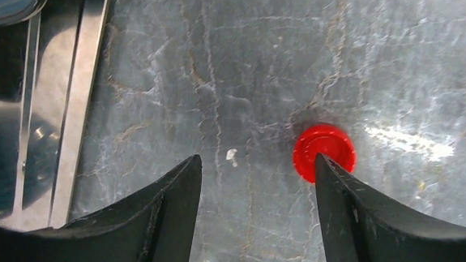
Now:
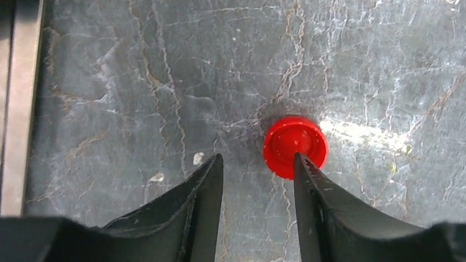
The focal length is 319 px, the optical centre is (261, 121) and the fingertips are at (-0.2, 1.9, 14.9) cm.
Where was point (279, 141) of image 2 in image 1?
[309, 147]
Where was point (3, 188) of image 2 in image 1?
[60, 162]
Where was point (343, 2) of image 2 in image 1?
[385, 18]
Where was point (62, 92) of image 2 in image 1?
[116, 81]
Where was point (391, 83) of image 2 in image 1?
[428, 101]
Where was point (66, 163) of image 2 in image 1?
[113, 145]
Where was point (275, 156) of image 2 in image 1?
[303, 161]
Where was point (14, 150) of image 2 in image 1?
[71, 130]
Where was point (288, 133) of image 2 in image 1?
[319, 140]
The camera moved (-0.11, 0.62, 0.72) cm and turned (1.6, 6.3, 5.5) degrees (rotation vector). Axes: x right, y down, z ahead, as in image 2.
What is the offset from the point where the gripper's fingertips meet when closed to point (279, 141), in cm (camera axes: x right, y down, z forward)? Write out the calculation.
Same point in image 1: (309, 147)
Lens distortion: small
Corrected for the turn = (309, 147) rotated by (-1.6, -6.3, -5.5) degrees = (276, 153)
Shift in y = 153 - 141 = 12 px
Pixels from centre = 153 - 121 = 32 px
Depth = (focal length * move down - pixels from centre * move ahead) / shift = (319 * 0.62 - 32 * 0.72) / 12 = (197.78 - 23.04) / 12 = 174.74 / 12 = 14.6 cm
Right of the camera = (x - centre x) * depth / focal length = (279 - 261) * 14.6 / 319 = 0.8 cm
Down from the camera = (y - centre y) * depth / focal length = (141 - 121) * 14.6 / 319 = 0.9 cm
Offset = (right, down, depth) - fingertips = (0.8, 0.9, 14.6) - (-0.2, 1.9, 14.9) = (1.0, -1.0, -0.3) cm
If I closed now, would that point be between the fingertips? maybe
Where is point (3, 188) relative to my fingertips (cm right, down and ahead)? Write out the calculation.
Same point in image 1: (60, 162)
Lens distortion: small
Corrected for the turn = (60, 162) rotated by (-1.6, -6.3, -5.5) degrees = (12, 197)
Shift in x = 12 - 3 = 9 px, too small to triangulate
Depth by eye ≈ 16.3 cm
Right of the camera ≈ -13.4 cm
Down from the camera ≈ 3.5 cm
Offset = (right, down, depth) - fingertips = (-13.4, 3.5, 16.3) - (-0.2, 1.9, 14.9) = (-13.2, 1.6, 1.4) cm
If I closed now, would that point be between the fingertips? no
